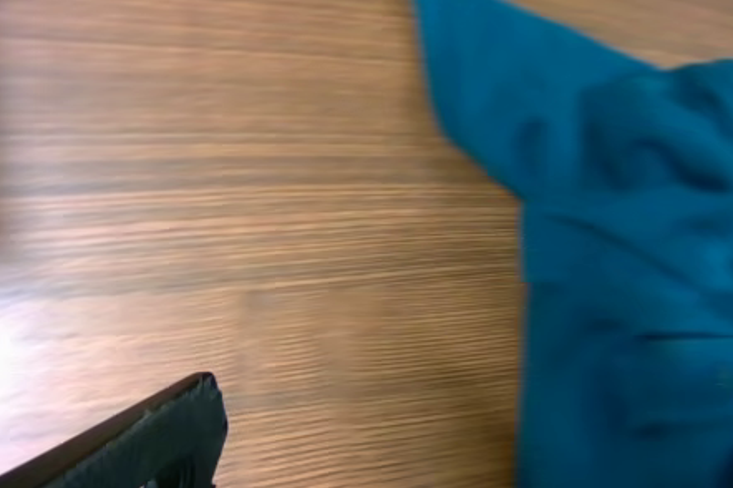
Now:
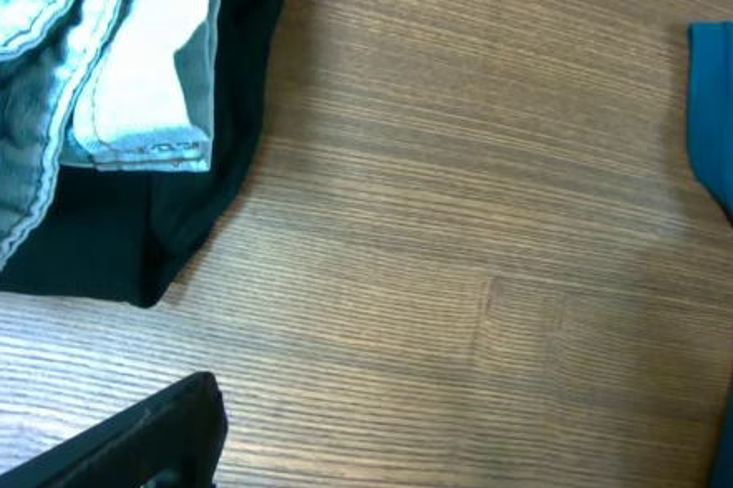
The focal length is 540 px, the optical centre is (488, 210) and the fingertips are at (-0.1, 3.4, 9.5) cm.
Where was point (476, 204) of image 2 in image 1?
[210, 223]
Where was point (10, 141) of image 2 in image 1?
out of view
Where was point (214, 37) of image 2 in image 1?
out of view
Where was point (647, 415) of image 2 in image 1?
[444, 389]
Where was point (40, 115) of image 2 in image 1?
out of view
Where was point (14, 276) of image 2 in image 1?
out of view
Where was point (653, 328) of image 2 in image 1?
[434, 302]
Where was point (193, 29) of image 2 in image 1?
out of view
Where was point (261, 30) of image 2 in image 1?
out of view
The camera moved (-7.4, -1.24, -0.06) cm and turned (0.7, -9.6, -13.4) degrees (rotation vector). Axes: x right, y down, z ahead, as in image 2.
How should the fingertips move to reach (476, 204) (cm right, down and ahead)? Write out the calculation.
In image 1: (210, 223)
Lens distortion: small
With the camera's turn undone = (210, 223) rotated by (-0.7, 9.6, 13.4) degrees = (319, 178)
Parallax in x = 319 − 476 = -157 px
Pixels from centre = 319 − 488 = -169 px
Depth = (focal length × move right − pixels from centre × move ahead) / parallax = (540 × (-7.4) − (-169) × (-0.06)) / (-157) = (-3996 − 10.14) / (-157) = -4006.14 / (-157) = 25.5 cm
Right of the camera = (x − centre x) × depth / focal length = (476 − 488) × 25.5 / 540 = -0.6 cm
Down from the camera = (y − centre y) × depth / focal length = (204 − 210) × 25.5 / 540 = -0.3 cm
From the fingertips = (right, down, depth) − fingertips = (-0.6, -0.3, 25.5) − (-0.1, 3.4, 9.5) = (-0.5, -3.7, 16.0) cm
Is that point where the fingertips would close? no
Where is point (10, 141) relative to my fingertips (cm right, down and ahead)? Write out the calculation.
In image 1: out of view, so can't triangulate
Depth by eye ≈ 15.2 cm
Right of the camera ≈ -13.6 cm
Down from the camera ≈ -2.0 cm
From the fingertips = (right, down, depth) − fingertips = (-13.6, -2.0, 15.2) − (-0.1, 3.4, 9.5) = (-13.5, -5.4, 5.7) cm
Is that point where the fingertips would close? no
